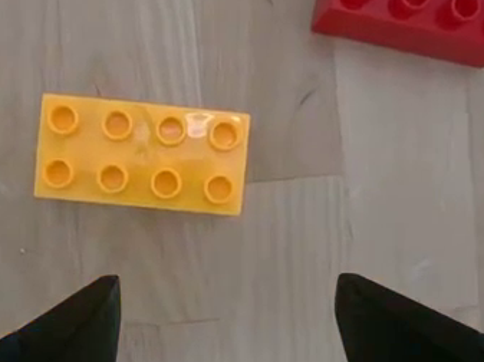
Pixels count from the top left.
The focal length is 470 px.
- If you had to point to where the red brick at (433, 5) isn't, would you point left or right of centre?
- Left
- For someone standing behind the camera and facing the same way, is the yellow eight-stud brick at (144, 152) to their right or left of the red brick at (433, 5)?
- Left
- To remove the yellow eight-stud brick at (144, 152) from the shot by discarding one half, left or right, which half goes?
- Left
